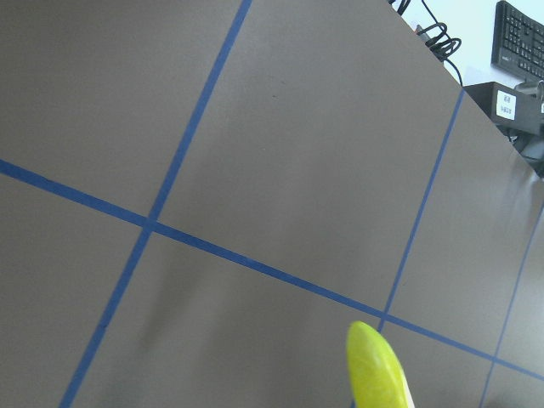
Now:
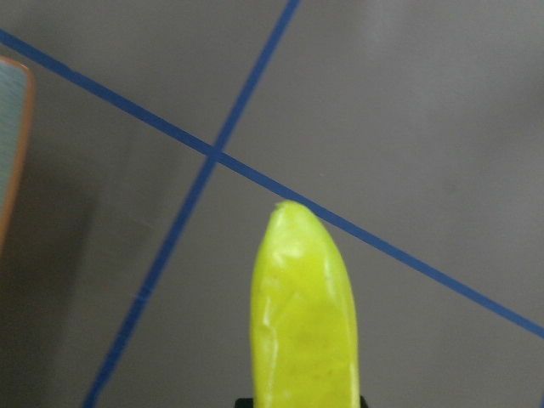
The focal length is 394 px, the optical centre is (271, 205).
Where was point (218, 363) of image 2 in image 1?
out of view
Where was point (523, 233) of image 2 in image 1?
[104, 101]
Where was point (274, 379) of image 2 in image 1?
out of view
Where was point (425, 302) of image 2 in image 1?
out of view
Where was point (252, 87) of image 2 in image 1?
out of view
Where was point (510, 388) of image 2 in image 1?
[84, 278]
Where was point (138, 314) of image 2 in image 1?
out of view
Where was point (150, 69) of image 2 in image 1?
out of view
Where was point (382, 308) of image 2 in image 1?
out of view
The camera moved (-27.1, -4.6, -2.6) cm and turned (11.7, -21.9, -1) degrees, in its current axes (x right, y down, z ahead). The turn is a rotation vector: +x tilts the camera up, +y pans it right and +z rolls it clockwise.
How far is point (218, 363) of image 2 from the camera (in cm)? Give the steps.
In image 1: out of view, so can't triangulate
Estimated depth ≈ 33.9 cm
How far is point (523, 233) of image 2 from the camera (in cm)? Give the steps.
In image 1: (104, 101)
Lens distortion: small
Corrected for the turn = (104, 101) rotated by (-11.7, 21.9, 1) degrees = (267, 188)
Parallax in x = 267 - 523 = -256 px
Pixels from centre = 267 - 271 = -4 px
Depth = (focal length * move right - pixels from centre * move ahead) / parallax = (394 * (-27.1) - (-4) * (-2.6)) / (-256) = (-10677.4 - 10.4) / (-256) = -10687.8 / (-256) = 41.7 cm
